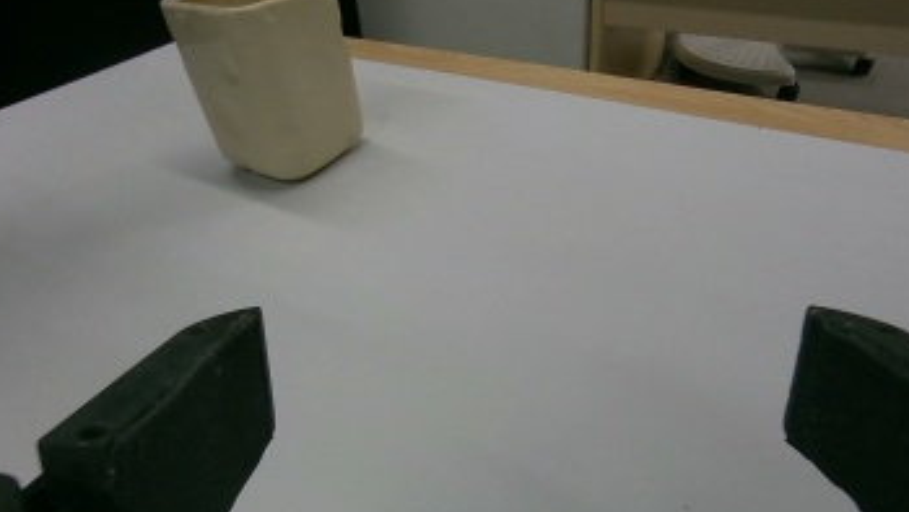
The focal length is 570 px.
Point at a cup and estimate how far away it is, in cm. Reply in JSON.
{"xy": [273, 81], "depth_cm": 31.8}
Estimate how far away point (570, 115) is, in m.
0.406
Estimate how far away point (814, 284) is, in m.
0.258
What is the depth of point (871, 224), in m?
0.287
